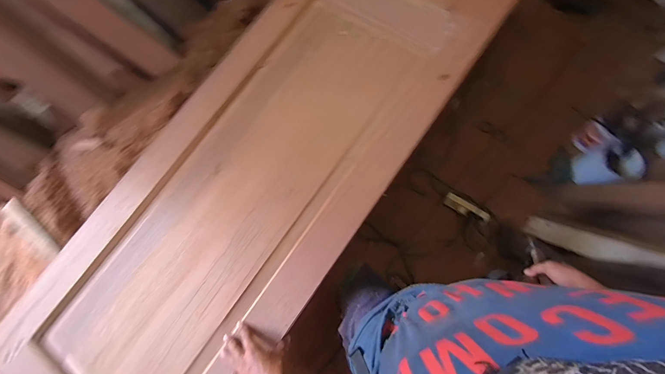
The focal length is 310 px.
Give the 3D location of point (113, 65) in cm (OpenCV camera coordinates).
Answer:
(-69.3, -38.4, 98.7)

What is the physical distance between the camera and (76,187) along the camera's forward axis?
3.159 feet

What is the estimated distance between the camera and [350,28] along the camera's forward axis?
2.851ft

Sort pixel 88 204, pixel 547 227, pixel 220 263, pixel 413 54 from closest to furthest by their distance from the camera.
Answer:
pixel 220 263, pixel 413 54, pixel 88 204, pixel 547 227

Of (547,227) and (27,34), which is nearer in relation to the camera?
(27,34)

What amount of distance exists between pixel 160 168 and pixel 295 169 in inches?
15.25

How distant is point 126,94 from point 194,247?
610 millimetres

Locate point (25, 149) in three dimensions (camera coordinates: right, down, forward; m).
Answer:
(-1.035, -0.126, 1.053)

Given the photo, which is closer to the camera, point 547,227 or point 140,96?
point 140,96

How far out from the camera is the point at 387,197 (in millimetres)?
1543

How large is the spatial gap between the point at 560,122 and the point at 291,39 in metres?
1.367

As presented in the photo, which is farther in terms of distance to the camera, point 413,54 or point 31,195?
point 31,195

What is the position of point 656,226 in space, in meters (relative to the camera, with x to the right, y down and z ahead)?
(1.158, 0.142, 1.088)

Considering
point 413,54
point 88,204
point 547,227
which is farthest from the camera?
point 547,227

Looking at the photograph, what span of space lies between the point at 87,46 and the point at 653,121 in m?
2.208

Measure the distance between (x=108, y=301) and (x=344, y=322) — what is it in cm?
58.1

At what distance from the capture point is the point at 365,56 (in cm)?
87.6

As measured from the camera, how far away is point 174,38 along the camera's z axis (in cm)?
108.9

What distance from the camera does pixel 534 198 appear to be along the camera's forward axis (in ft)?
4.831

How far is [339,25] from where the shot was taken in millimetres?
867

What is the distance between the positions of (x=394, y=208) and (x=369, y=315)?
0.920 metres

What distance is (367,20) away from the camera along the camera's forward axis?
86.6 centimetres

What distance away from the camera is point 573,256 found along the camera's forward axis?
1.219m
